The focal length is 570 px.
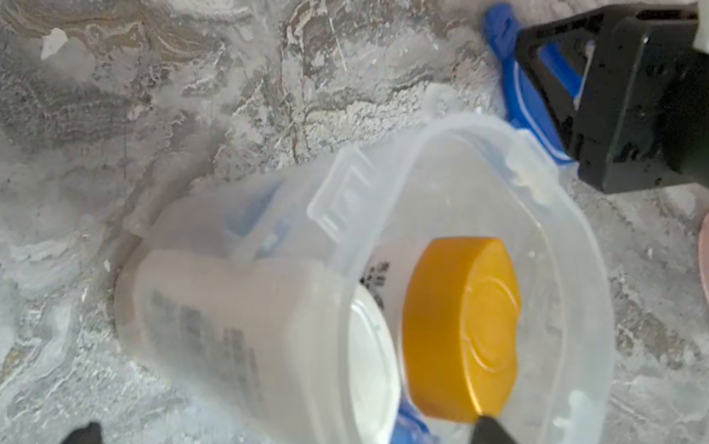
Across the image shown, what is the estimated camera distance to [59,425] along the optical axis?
19.2 centimetres

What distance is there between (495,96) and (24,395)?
280mm

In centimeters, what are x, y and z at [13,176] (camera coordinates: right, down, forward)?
(-11.6, -1.4, 18.2)

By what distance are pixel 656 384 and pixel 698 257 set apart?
0.374 ft

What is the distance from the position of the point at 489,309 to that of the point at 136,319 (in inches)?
4.41

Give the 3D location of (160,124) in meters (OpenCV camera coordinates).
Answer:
(-0.077, -0.036, 0.215)

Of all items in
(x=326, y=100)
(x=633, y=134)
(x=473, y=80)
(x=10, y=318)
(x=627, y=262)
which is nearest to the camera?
(x=10, y=318)

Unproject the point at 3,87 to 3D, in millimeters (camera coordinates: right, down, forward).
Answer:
(-121, -43, 179)

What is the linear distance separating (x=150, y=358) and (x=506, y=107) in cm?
25.3

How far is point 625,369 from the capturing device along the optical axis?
409mm

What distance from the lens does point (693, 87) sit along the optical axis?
221 mm

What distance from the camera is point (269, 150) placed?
24.6 centimetres

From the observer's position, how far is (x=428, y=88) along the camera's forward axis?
1.022ft

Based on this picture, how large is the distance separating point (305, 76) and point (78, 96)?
0.339ft

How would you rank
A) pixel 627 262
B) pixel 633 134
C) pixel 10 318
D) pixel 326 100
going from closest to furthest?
pixel 10 318 < pixel 633 134 < pixel 326 100 < pixel 627 262

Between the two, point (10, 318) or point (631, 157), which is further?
point (631, 157)

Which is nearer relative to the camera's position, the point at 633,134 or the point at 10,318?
the point at 10,318

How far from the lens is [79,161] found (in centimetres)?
19.5

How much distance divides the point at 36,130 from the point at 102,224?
3.9cm

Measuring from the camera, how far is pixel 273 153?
0.812ft

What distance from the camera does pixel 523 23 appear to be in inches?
14.55

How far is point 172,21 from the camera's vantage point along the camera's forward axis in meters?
0.218

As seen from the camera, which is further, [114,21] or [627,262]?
[627,262]
